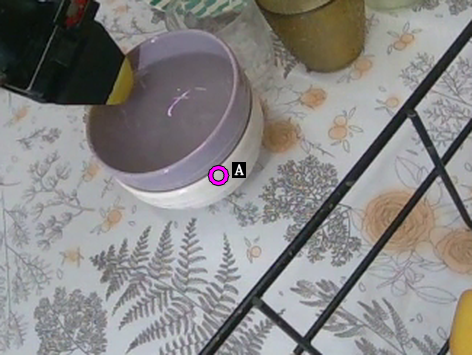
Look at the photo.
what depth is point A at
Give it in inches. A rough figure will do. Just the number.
14
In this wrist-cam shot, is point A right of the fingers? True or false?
true
